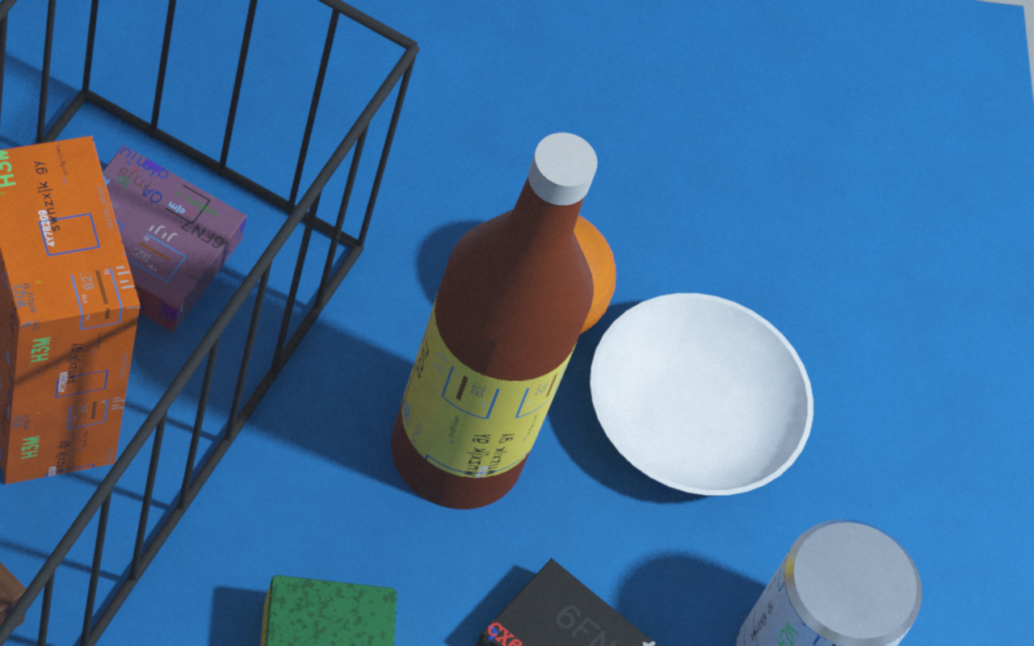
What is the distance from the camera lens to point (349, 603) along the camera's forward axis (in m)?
1.55

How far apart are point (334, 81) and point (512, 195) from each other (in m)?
0.13

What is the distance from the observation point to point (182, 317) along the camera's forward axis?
165.3cm

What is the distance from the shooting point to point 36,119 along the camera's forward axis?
5.594 ft

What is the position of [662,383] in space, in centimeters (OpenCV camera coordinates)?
(8.3, 3.5, 169.1)

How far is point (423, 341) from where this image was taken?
1547mm

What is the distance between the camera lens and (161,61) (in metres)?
1.65

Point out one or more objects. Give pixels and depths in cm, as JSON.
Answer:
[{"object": "bowl", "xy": [701, 394], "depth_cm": 169.3}]

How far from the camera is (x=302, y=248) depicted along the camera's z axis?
1.53 meters

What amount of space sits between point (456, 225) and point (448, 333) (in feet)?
0.77

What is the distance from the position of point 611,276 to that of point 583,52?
0.20 meters

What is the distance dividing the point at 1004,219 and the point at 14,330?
64.8 cm

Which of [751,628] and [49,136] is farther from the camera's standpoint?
[49,136]

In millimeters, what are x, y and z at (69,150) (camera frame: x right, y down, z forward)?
(-226, -87, 1492)

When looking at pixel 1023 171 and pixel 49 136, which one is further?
pixel 1023 171

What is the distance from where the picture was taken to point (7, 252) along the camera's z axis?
145.6 cm

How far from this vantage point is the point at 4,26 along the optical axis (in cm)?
150.4

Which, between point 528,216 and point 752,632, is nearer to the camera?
point 528,216
